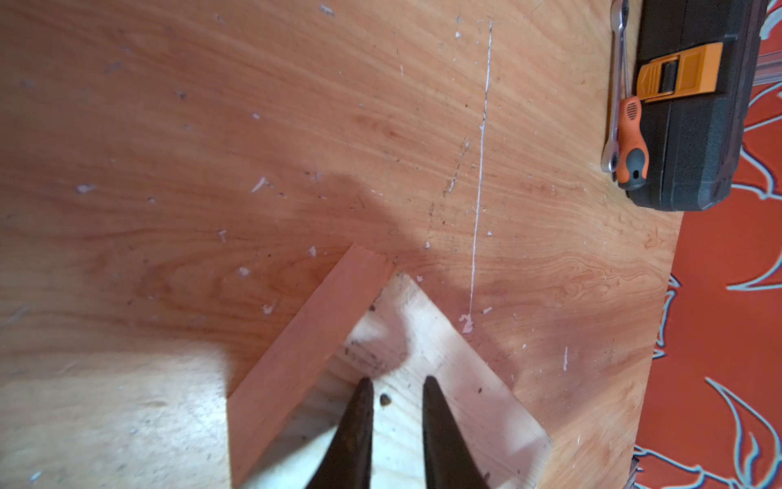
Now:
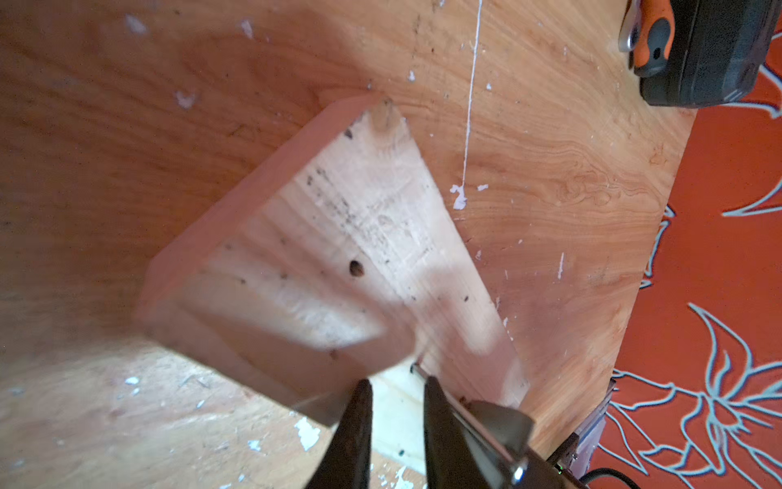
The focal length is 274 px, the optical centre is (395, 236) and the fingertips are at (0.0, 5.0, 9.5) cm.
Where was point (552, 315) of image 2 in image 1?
[560, 405]
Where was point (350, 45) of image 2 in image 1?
[382, 239]
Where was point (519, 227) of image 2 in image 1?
[523, 334]
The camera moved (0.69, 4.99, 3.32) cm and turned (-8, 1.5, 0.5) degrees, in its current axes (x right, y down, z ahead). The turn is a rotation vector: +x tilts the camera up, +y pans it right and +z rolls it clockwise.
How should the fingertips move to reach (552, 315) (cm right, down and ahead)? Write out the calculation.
In image 1: (560, 405)
Lens distortion: small, but non-square pixels can throw off triangulation
Depth by eye ≈ 29.1 cm
Right of the camera ≈ 16.6 cm
Down from the camera ≈ 7.8 cm
Offset = (right, down, depth) − fingertips = (16.6, 7.8, 29.1) − (0.0, 5.0, 9.5) = (16.6, 2.8, 19.6) cm
Is that point where the fingertips would close? no
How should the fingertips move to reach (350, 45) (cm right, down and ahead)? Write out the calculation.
In image 1: (382, 239)
Lens distortion: small, but non-square pixels can throw off triangulation
Depth by eye ≈ 10.4 cm
Right of the camera ≈ -1.7 cm
Down from the camera ≈ -6.8 cm
Offset = (right, down, depth) − fingertips = (-1.7, -6.8, 10.4) − (0.0, 5.0, 9.5) = (-1.7, -11.8, 0.9) cm
Is that point where the fingertips would close? no
